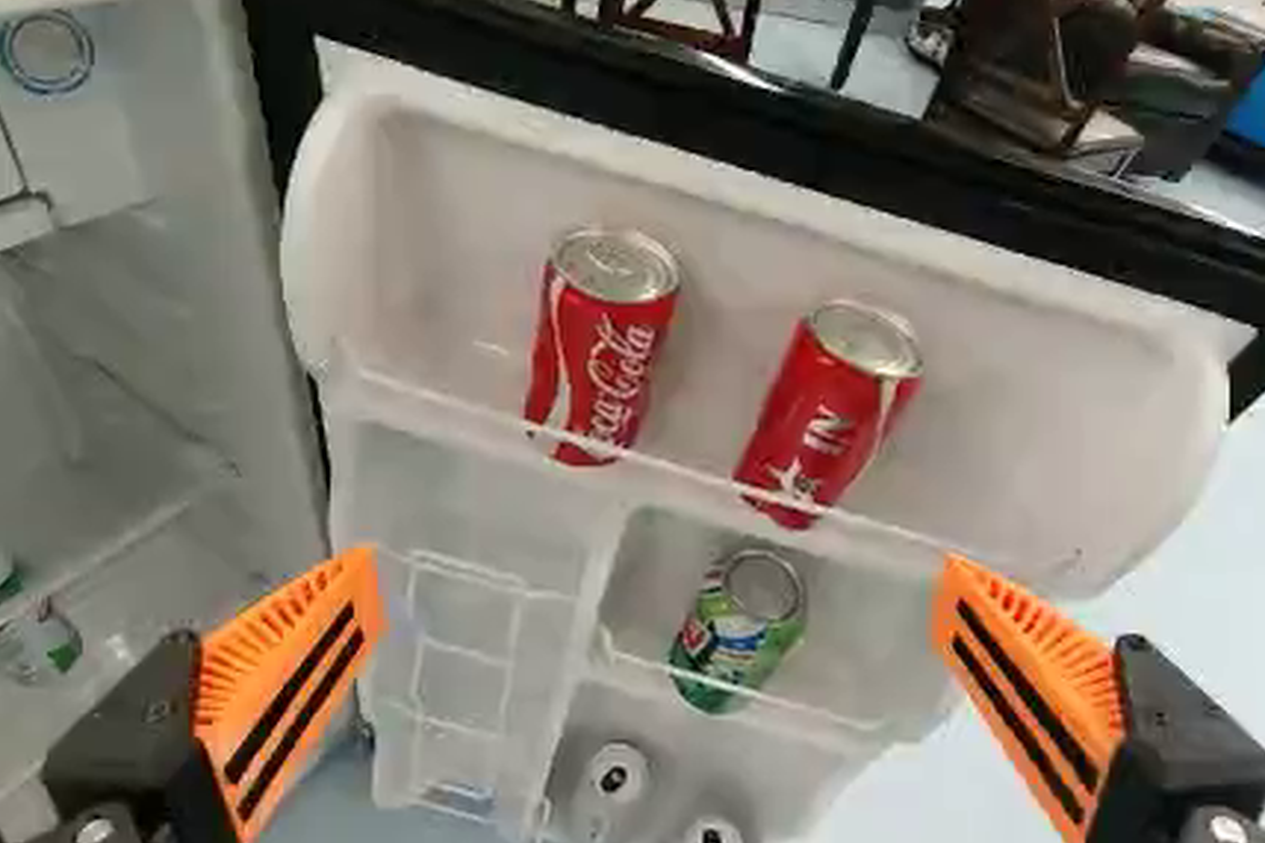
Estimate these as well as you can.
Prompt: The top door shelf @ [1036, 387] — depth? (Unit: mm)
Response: 333 millimeters, roughly.

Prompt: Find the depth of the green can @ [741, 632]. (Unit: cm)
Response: Around 41 centimeters.

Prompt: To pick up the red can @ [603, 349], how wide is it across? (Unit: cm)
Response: About 5 centimeters across.

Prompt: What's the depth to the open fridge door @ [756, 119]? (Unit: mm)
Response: Looks like 279 millimeters.

